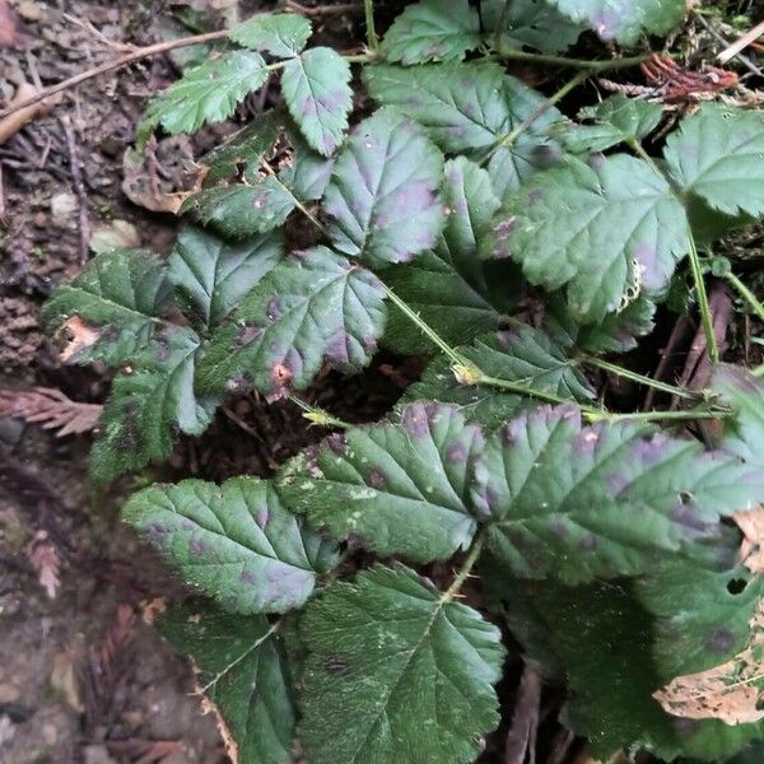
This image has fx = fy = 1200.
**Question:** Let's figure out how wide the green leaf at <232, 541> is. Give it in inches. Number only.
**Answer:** 1.2

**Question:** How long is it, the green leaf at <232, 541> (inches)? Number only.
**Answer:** 2.0

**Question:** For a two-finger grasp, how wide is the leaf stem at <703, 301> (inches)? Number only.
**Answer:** 0.1

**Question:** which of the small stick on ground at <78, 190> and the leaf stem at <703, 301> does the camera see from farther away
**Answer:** small stick on ground

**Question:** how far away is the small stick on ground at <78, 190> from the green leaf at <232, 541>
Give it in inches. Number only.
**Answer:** 4.7

